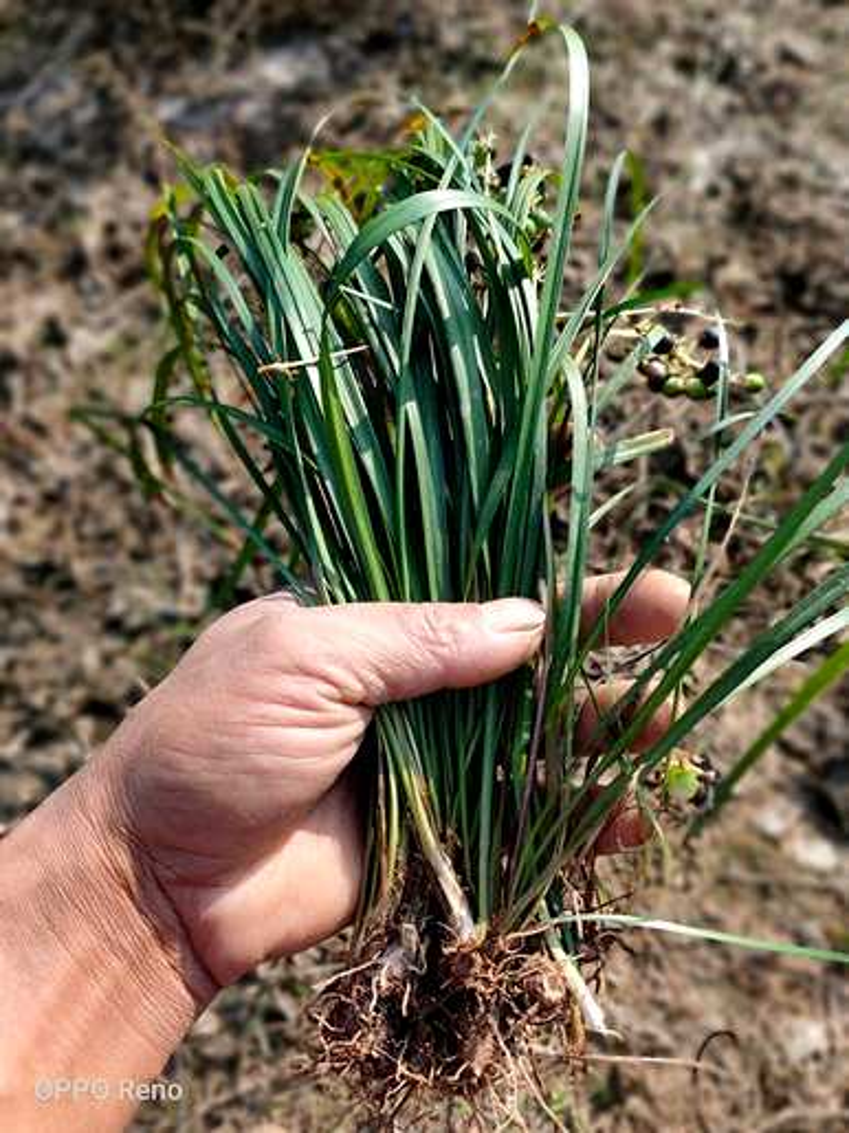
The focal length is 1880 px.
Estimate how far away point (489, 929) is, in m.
0.547
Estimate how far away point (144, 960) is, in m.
0.578
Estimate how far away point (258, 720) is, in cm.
53.9
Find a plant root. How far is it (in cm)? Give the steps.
Location: (440, 1017)
Edge pixels: (317, 1035), (575, 997)
Size in the image = sqrt((575 - 317)^2 + (1035 - 997)^2) = 261 px
Actual size ≈ 7.6 cm
Distance from the camera = focal length * actual size / size in the image = 1880 * 7.6 / 261 = 54.7 cm
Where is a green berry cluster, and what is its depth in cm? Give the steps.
Location: (689, 366)
Edge pixels: (636, 331), (764, 388)
Size in the image = sqrt((764 - 636)^2 + (388 - 331)^2) = 140 px
Actual size ≈ 4.2 cm
Distance from the camera = focal length * actual size / size in the image = 1880 * 4.2 / 140 = 56.4 cm
